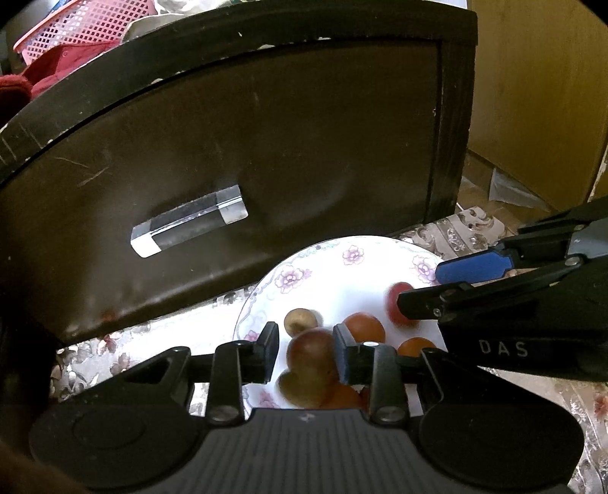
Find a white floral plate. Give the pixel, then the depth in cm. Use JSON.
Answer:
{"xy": [334, 266], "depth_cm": 23.9}

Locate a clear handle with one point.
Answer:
(189, 220)

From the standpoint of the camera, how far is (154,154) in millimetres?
156

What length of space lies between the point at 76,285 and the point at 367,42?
0.306 metres

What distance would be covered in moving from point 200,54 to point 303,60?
0.213 ft

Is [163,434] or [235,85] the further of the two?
[235,85]

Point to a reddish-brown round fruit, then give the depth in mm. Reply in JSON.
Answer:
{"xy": [310, 353], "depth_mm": 166}

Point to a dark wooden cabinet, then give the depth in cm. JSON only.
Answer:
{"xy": [265, 133], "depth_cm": 17.5}

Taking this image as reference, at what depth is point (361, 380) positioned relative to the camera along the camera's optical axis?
102mm

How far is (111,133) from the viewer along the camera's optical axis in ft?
0.436

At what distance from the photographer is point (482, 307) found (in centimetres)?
9.7

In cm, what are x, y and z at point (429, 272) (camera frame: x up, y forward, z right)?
(-0.7, 21.1, 9.8)

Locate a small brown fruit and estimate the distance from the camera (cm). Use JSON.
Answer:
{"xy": [300, 321], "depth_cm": 19.8}

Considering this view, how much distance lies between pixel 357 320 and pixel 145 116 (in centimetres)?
19.2

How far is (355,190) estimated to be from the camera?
23.5 cm

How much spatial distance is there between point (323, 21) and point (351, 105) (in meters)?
0.067

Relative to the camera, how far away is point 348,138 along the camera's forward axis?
19.8cm

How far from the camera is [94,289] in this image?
0.673 ft

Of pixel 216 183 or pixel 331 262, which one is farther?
pixel 331 262

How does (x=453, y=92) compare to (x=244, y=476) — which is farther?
(x=453, y=92)

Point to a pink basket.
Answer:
(83, 27)

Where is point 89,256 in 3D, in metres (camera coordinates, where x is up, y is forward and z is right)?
(0.006, 0.183, -0.177)

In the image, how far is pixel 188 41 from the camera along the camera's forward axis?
113mm
